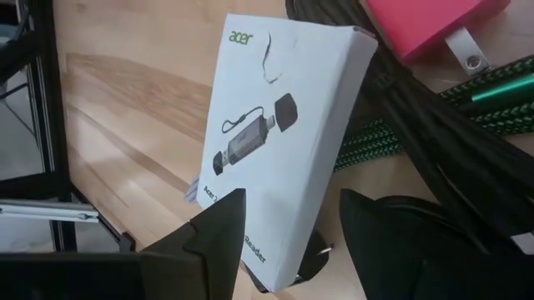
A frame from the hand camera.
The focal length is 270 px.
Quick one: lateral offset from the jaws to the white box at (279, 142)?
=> Roughly 6 millimetres left for the white box at (279, 142).
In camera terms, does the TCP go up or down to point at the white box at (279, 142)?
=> The gripper should go up.
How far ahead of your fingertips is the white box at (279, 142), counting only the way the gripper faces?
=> Approx. 13 millimetres.
